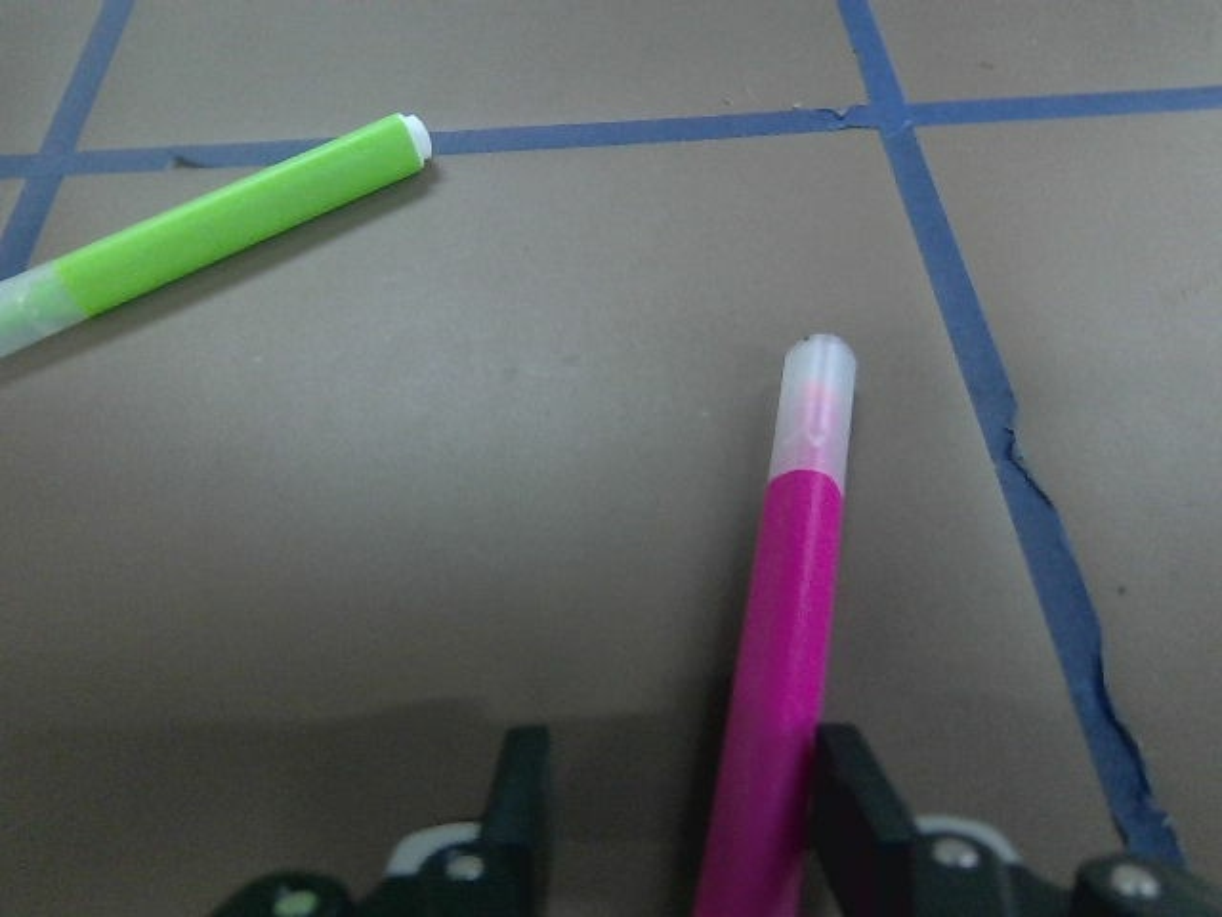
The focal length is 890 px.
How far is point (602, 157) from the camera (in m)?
0.246
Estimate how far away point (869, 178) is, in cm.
23.9
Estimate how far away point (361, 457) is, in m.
0.196
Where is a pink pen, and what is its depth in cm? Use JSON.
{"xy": [757, 830], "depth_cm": 14.3}
